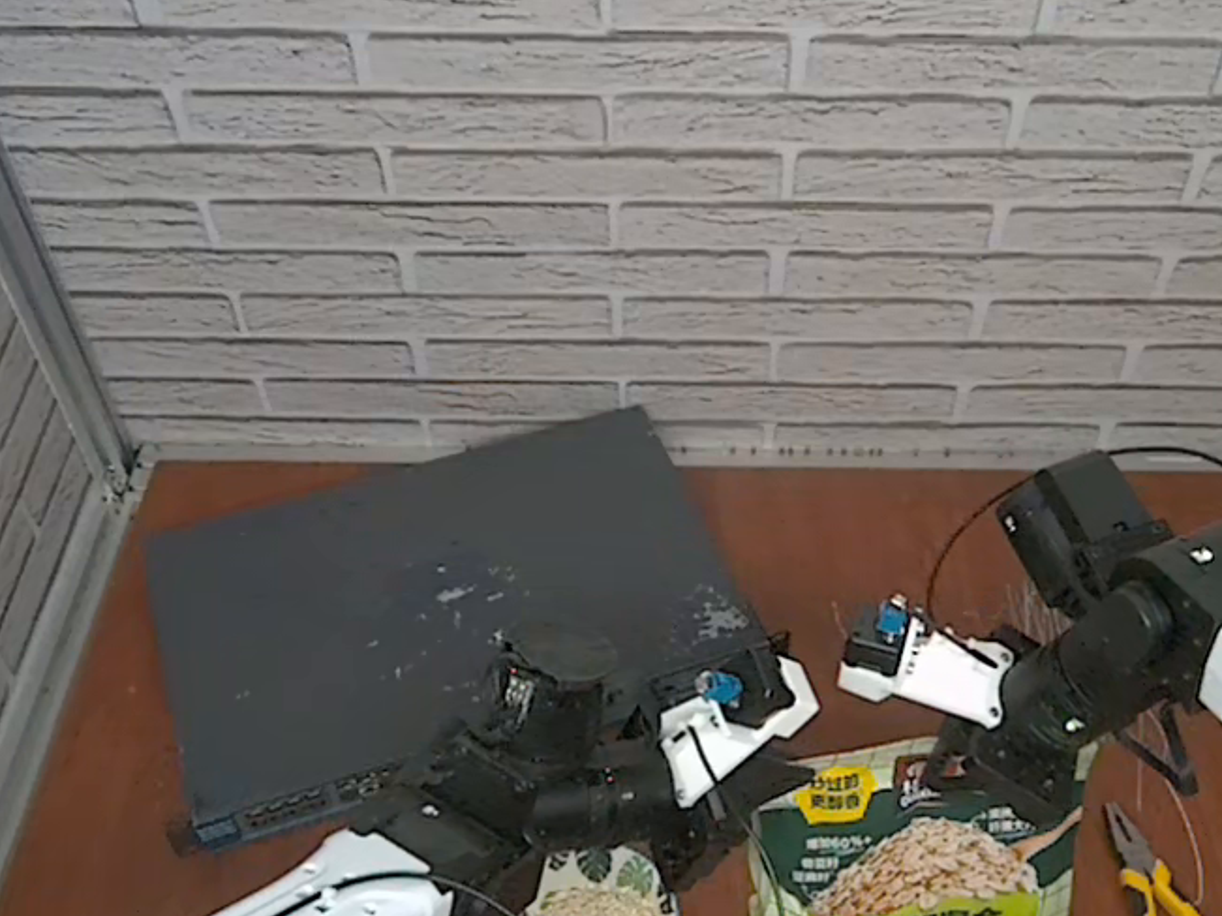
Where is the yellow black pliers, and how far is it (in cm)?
(1151, 886), 95.4 cm
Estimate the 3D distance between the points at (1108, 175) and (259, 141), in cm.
64.8
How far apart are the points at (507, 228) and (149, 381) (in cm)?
37.2
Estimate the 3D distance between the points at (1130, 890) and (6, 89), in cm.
99.6
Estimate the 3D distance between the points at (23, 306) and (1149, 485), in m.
0.972
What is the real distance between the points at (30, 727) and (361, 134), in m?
0.545
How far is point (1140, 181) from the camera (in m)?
1.052
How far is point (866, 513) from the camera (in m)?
1.205
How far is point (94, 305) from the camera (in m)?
1.141
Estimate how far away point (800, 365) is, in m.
1.194
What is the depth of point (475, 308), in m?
1.143
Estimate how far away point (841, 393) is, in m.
1.222
